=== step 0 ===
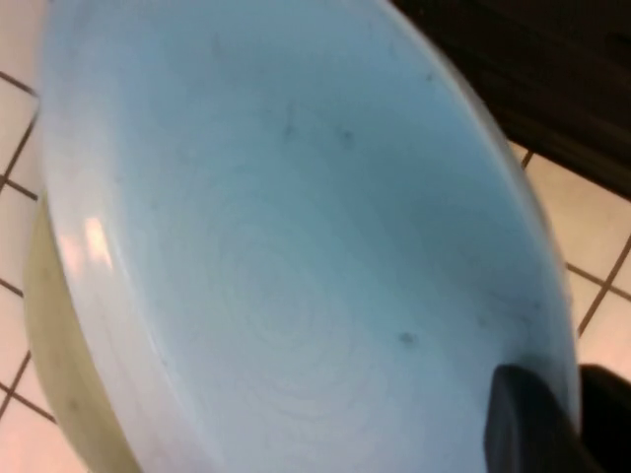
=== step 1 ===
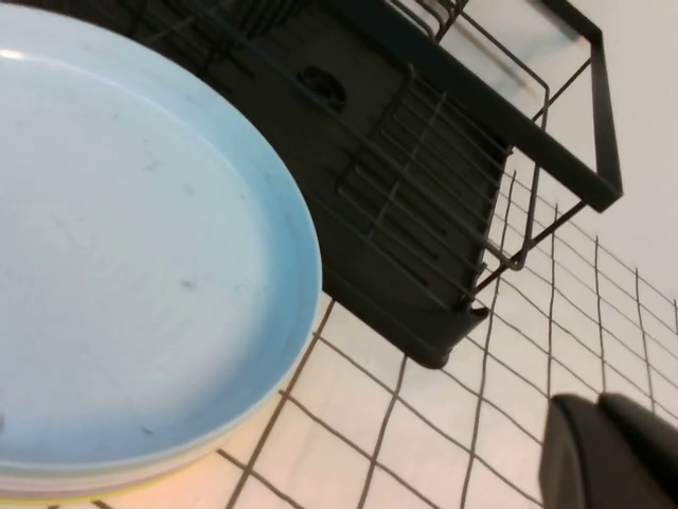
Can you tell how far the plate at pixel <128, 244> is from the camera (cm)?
Roughly 25 cm

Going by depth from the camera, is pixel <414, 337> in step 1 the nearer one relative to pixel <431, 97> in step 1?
Yes

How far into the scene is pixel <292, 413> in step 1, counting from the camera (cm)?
Roughly 25 cm

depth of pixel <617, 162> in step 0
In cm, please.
Roughly 23 cm

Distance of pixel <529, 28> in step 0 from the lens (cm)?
Roughly 23 cm

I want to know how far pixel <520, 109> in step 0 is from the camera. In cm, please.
Roughly 24 cm

